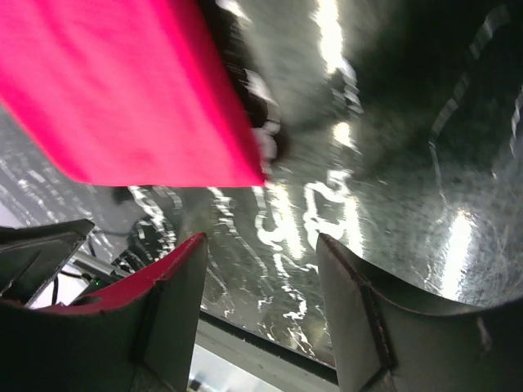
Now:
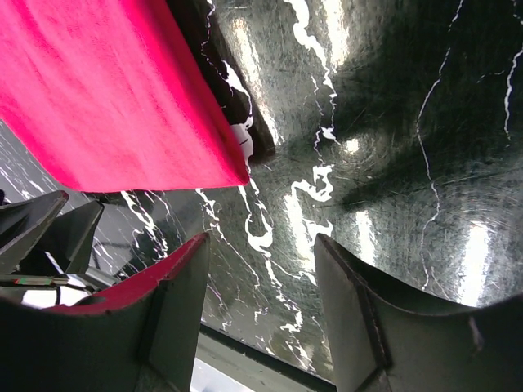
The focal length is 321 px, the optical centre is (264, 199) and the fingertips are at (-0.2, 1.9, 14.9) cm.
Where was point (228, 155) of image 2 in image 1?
[249, 158]
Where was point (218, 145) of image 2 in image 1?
[241, 150]
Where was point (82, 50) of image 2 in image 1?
[109, 54]
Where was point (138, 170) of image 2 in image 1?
[156, 168]
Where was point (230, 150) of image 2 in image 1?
[250, 154]
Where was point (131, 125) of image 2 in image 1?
[152, 126]
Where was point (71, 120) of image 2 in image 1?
[87, 117]
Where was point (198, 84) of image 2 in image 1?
[227, 92]
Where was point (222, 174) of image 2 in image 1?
[242, 175]
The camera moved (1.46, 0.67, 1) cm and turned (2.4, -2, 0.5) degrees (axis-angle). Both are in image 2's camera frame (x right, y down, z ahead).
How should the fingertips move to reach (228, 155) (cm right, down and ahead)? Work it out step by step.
In image 1: (249, 158)
Lens distortion: small
Corrected for the turn = (249, 158) rotated by (-2.4, 2, -0.5) degrees = (260, 172)
Disparity in x = 260 - 228 = 32 px
Pixels from centre = 260 - 264 = -4 px
Depth = (focal length × move right - pixels from centre × move ahead) / disparity = (321 × 1.46 - (-4) × 1) / 32 = (468.66 - (-4)) / 32 = 472.66 / 32 = 14.8 cm
Right of the camera = (x - centre x) × depth / focal length = (228 - 264) × 14.8 / 321 = -1.7 cm
Down from the camera = (y - centre y) × depth / focal length = (155 - 199) × 14.8 / 321 = -2.0 cm
Offset = (right, down, depth) - fingertips = (-1.7, -2.0, 14.8) - (-0.2, 1.9, 14.9) = (-1.5, -3.9, -0.1) cm
Between the fingers? no
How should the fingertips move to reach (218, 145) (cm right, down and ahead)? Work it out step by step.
In image 1: (241, 150)
Lens distortion: small
Corrected for the turn = (241, 150) rotated by (-2.4, 2, -0.5) degrees = (252, 164)
Disparity in x = 252 - 218 = 34 px
Pixels from centre = 252 - 264 = -12 px
Depth = (focal length × move right - pixels from centre × move ahead) / disparity = (321 × 1.46 - (-12) × 1) / 34 = (468.66 - (-12)) / 34 = 480.66 / 34 = 14.1 cm
Right of the camera = (x - centre x) × depth / focal length = (218 - 264) × 14.1 / 321 = -2.0 cm
Down from the camera = (y - centre y) × depth / focal length = (145 - 199) × 14.1 / 321 = -2.4 cm
Offset = (right, down, depth) - fingertips = (-2.0, -2.4, 14.1) - (-0.2, 1.9, 14.9) = (-1.8, -4.3, -0.8) cm
Between the fingers? no
